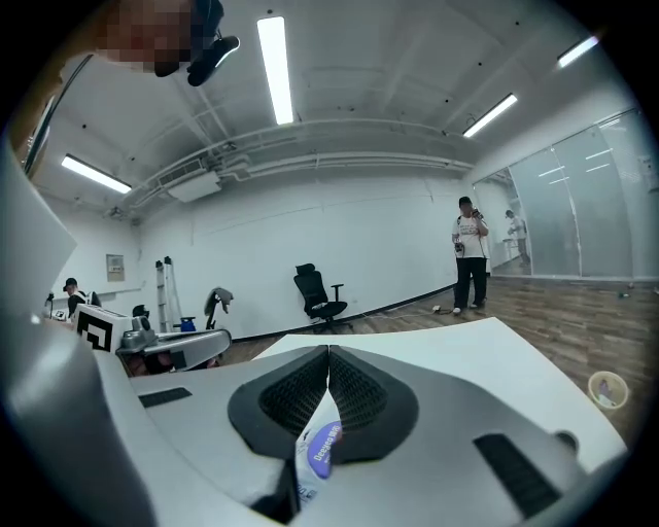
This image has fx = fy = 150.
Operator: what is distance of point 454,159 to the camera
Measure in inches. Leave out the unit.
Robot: 103.4
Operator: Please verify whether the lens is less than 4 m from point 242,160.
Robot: Yes.
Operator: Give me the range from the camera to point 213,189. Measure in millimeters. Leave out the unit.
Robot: 2124
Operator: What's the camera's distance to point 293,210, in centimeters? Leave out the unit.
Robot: 253.4
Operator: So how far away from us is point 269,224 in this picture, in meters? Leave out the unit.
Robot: 2.485
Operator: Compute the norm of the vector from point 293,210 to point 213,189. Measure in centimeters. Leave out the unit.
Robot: 146.8
